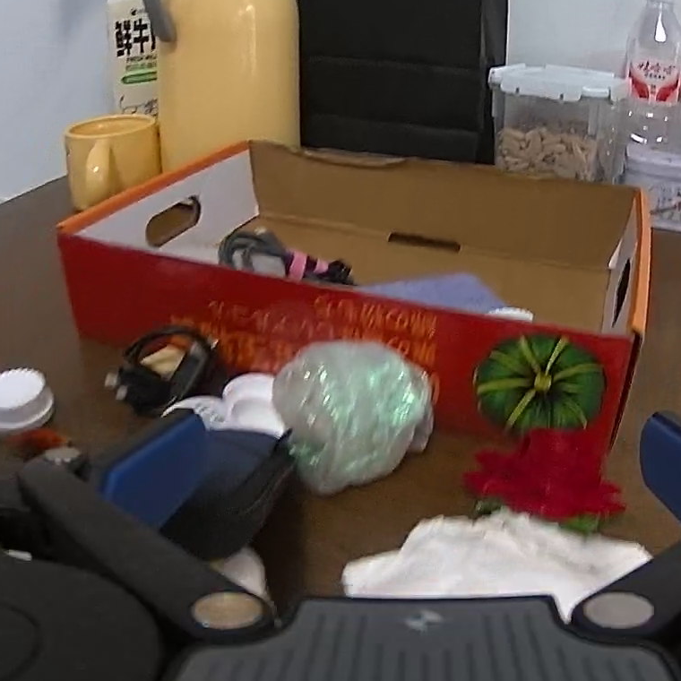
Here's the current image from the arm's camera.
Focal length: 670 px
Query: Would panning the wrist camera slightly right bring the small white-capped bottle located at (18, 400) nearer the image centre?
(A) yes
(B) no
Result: B
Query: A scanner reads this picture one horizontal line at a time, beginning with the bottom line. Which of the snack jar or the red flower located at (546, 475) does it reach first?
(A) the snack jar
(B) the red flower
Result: B
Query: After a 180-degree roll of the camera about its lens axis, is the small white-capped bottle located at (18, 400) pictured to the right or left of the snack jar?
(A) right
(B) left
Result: A
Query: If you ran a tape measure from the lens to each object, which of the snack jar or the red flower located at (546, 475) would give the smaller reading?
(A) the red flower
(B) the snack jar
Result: A
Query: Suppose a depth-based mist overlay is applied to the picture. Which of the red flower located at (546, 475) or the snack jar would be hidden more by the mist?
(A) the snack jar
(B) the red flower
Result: A
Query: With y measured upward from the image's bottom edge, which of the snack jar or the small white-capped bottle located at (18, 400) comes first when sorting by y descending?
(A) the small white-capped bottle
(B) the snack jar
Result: B
